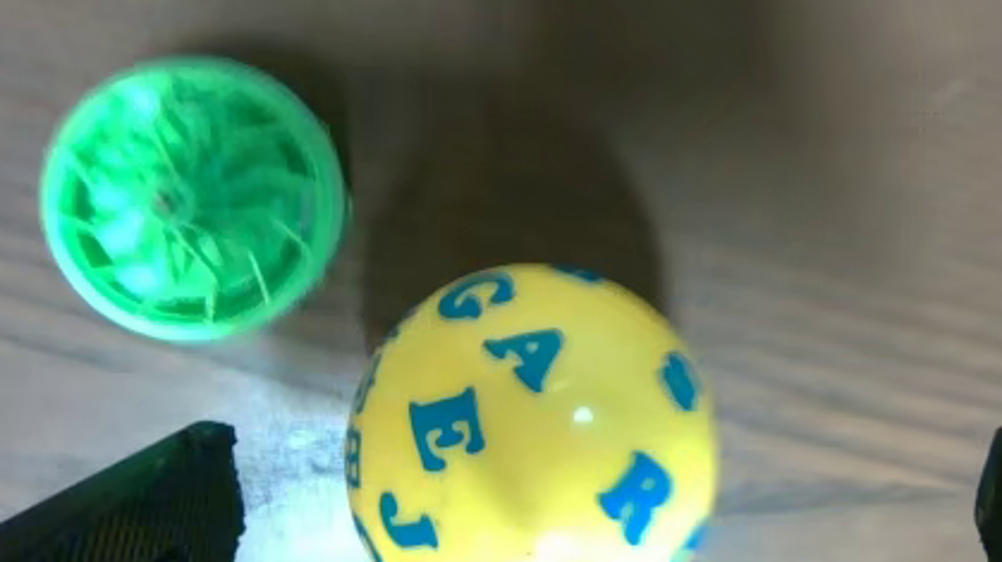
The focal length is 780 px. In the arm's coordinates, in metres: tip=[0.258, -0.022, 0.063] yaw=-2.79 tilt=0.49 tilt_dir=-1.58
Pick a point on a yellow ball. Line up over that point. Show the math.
Yellow ball: at (532, 465)
Going straight down, the gripper lands at: (569, 422)
Offset right in the picture ≈ -0.006 m
Offset up in the picture ≈ -0.005 m
Picture right, in the arm's axes = (cos(yaw), sin(yaw)) = (cos(-2.79), sin(-2.79)) = (-0.939, -0.344)
Picture up, in the arm's axes = (-sin(yaw), cos(yaw)) = (0.344, -0.939)
Move = offset right * picture right + offset up * picture up = -0.006 * (-0.939, -0.344) + (-0.005) * (0.344, -0.939) = (0.004, 0.007) m
Target = tip + move = (0.258, -0.022) + (0.004, 0.007) = (0.262, -0.015) m
Length of the move = sqrt(0.004^2 + 0.007^2) = 0.008 m
Lined up already (within 0.02 m)? 0.008 < 0.02, so yes
